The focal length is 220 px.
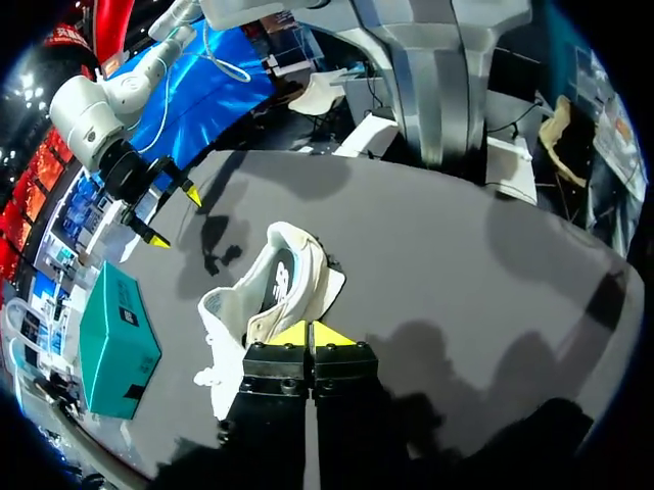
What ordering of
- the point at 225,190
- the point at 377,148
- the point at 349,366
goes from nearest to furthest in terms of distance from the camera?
1. the point at 349,366
2. the point at 225,190
3. the point at 377,148

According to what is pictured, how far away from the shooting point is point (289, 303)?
0.219m

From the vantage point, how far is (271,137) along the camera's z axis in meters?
2.475

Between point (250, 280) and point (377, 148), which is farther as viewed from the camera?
point (377, 148)

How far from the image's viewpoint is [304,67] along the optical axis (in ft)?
12.481

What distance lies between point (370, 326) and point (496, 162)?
772 mm

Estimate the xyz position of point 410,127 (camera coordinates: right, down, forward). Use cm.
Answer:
(30.8, -40.0, 61.3)

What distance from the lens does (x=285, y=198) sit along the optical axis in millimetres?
454

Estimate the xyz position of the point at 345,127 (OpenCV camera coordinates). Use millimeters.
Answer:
(271, -1216, 2001)

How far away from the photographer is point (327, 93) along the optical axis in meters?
1.669

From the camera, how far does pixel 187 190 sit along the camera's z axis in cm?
29.5

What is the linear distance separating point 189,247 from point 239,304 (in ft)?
1.201

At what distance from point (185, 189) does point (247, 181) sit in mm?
281

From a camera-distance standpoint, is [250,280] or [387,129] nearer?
[250,280]

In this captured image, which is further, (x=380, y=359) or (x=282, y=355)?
(x=380, y=359)

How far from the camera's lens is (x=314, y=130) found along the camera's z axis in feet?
6.996

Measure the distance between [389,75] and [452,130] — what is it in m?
0.259

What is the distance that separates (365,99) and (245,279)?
3.694ft

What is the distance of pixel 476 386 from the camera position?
6.39 inches

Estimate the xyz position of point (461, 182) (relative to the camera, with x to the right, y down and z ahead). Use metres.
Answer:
(0.256, -0.113, 0.320)

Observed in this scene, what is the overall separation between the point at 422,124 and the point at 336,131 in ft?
5.556

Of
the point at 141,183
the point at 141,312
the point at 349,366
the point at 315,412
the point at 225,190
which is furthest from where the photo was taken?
the point at 225,190

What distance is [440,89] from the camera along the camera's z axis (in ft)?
1.316
